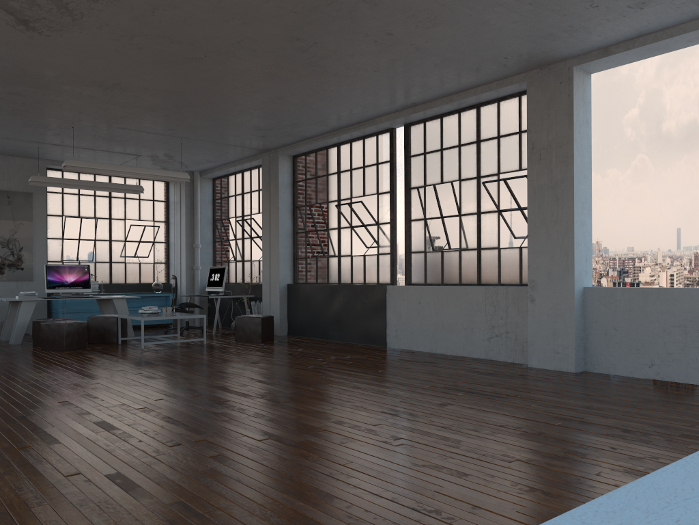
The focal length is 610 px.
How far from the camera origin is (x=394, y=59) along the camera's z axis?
630 cm

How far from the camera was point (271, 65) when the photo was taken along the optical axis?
646 centimetres

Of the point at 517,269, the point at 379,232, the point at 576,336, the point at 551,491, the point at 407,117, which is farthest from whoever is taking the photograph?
the point at 379,232

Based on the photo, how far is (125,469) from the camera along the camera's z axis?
316cm

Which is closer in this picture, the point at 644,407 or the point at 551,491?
the point at 551,491

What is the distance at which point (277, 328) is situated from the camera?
1060 cm

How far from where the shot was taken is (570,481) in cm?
293

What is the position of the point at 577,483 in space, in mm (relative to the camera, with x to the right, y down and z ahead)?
(1090, 977, 2897)

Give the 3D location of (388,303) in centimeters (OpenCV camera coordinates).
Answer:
(56, 35, 869)

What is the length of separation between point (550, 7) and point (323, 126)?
174 inches

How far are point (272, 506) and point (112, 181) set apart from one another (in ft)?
37.2

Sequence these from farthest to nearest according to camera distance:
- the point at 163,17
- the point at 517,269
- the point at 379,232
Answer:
the point at 379,232, the point at 517,269, the point at 163,17

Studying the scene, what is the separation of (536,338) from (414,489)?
4.18m

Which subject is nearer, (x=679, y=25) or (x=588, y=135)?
(x=679, y=25)

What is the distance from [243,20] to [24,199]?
7.82 metres

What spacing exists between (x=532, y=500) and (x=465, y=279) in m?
5.24

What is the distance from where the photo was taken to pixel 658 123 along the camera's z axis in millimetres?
32121

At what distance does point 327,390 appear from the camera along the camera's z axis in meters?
5.35

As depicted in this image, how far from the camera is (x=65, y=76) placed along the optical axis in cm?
678

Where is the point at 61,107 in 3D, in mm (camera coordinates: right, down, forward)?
(-3807, -2263, 7987)

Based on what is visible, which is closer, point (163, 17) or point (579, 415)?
point (579, 415)

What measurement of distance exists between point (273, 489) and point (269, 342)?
6632 mm

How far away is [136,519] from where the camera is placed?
2.49 metres
